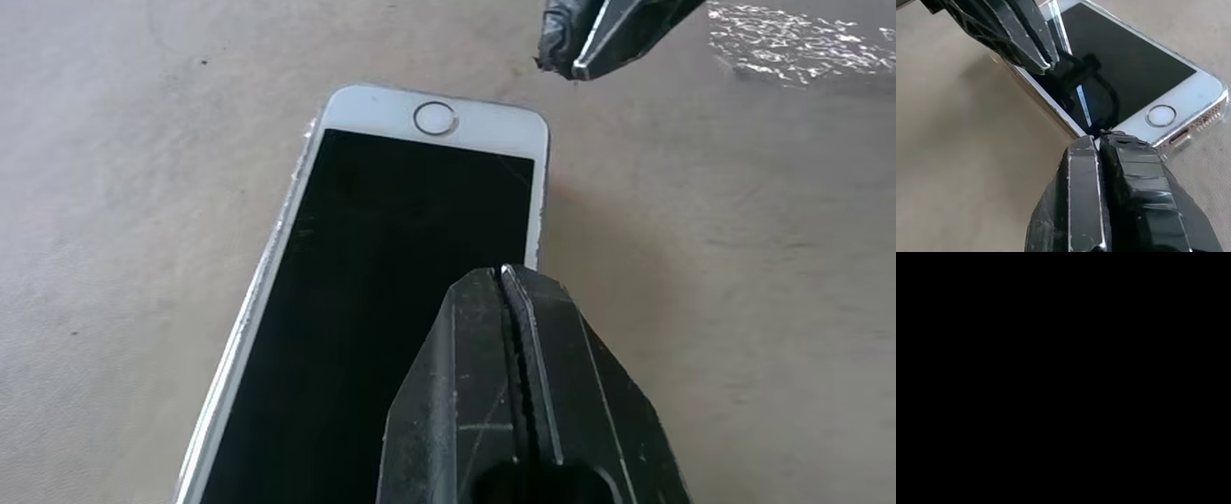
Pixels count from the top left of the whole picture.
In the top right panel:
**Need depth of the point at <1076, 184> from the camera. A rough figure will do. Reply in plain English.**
The point at <1076, 184> lies at roughly 7 centimeters from the camera.

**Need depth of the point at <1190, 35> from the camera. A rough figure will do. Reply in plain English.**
The point at <1190, 35> lies at roughly 17 centimeters from the camera.

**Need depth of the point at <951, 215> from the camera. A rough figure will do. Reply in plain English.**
The point at <951, 215> lies at roughly 15 centimeters from the camera.

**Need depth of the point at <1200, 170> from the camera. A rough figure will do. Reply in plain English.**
The point at <1200, 170> lies at roughly 13 centimeters from the camera.

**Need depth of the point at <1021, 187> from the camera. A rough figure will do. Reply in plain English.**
The point at <1021, 187> lies at roughly 15 centimeters from the camera.

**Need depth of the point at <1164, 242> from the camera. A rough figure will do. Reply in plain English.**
The point at <1164, 242> lies at roughly 6 centimeters from the camera.

